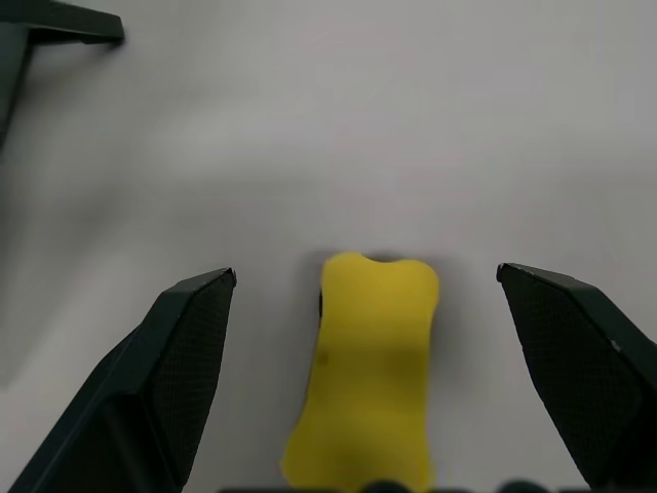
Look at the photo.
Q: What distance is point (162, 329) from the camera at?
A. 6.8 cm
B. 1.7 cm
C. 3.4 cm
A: A.
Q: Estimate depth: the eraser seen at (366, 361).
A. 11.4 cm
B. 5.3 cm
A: A.
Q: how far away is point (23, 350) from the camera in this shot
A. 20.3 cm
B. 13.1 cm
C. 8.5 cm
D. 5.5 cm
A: B.
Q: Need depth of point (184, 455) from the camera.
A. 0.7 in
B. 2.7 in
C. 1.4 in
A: B.
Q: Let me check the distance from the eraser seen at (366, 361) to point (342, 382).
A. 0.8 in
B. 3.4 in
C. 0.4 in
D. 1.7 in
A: C.
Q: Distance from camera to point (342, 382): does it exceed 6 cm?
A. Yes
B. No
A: A.
